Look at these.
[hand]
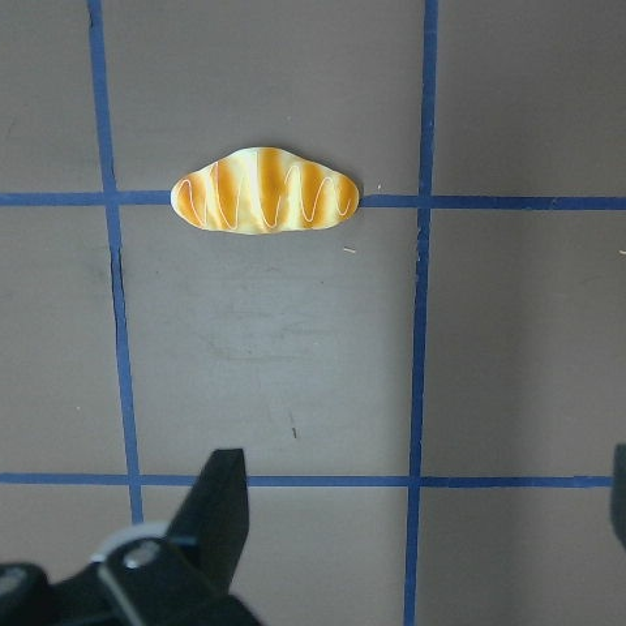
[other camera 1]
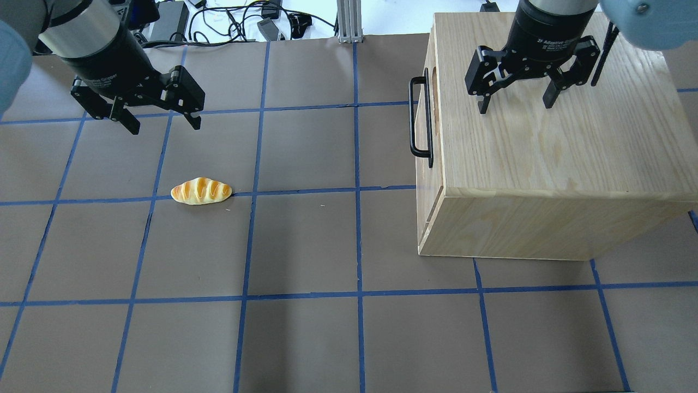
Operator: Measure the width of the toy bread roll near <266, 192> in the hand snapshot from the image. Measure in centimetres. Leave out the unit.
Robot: 6.0
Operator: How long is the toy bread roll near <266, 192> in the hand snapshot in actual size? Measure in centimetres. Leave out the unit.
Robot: 13.5
